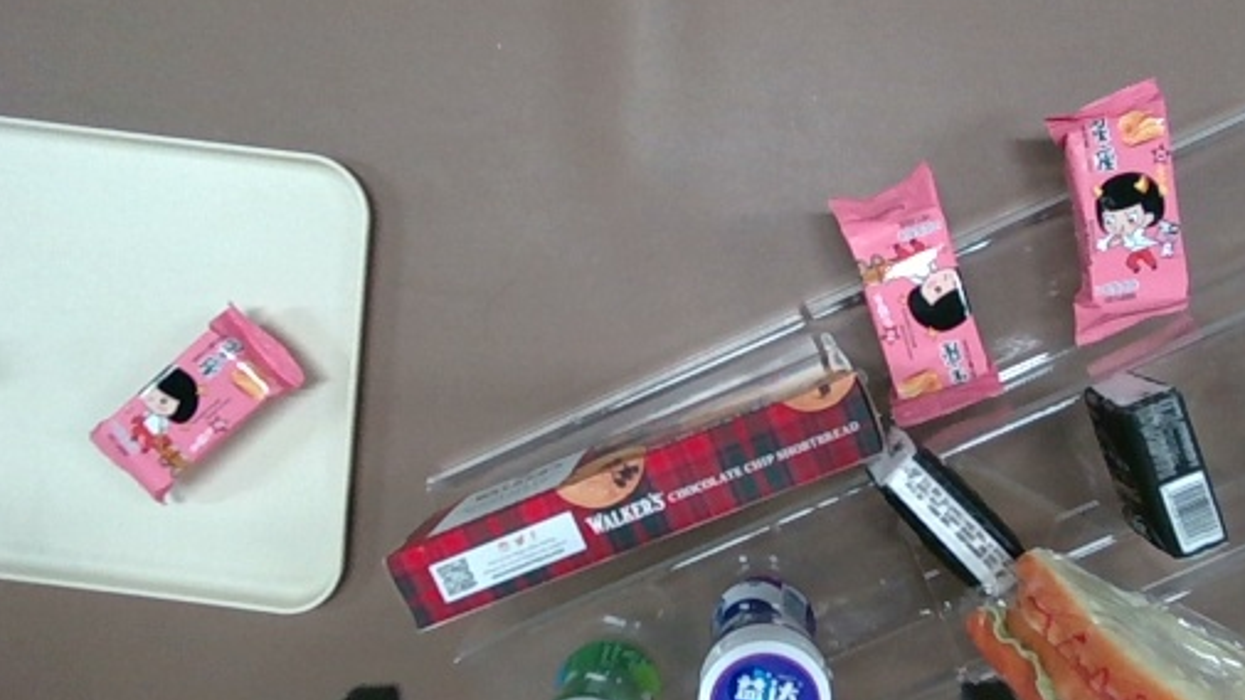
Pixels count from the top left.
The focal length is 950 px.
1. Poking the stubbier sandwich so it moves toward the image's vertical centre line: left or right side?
Right
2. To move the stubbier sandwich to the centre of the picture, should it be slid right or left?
Left
